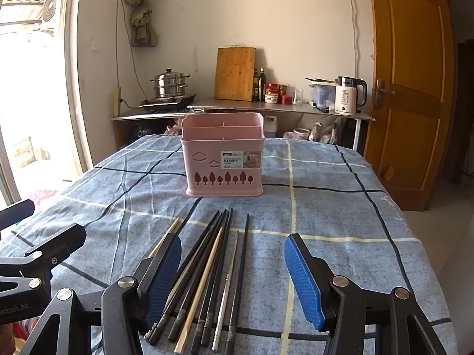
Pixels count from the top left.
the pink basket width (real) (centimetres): 13.7
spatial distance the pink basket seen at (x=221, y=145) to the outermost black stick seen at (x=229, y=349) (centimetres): 30.3
